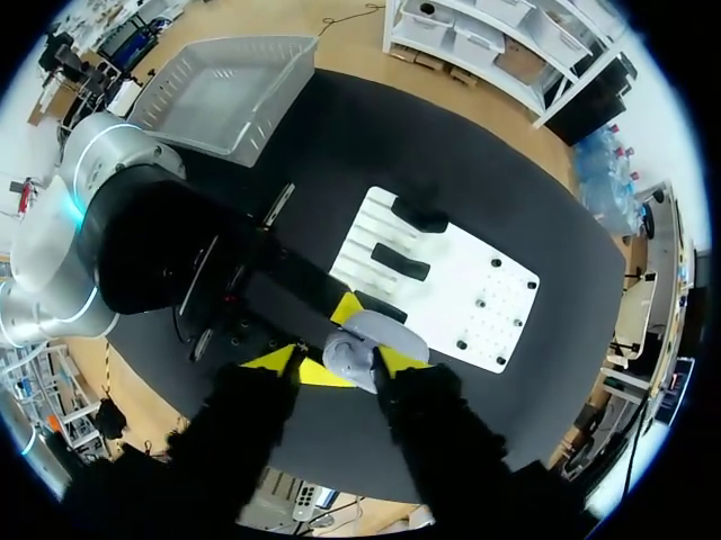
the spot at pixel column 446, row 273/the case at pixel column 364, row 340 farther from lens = the spot at pixel column 446, row 273
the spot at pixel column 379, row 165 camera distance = 30.1 centimeters
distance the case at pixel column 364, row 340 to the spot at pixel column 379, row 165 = 25.4 centimeters
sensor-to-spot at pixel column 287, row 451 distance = 28.7 centimeters
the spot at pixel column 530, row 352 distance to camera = 27.9 centimeters
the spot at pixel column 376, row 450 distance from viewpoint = 28.4 centimeters
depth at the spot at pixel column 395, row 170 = 30.0 centimeters
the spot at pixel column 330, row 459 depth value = 28.5 centimeters
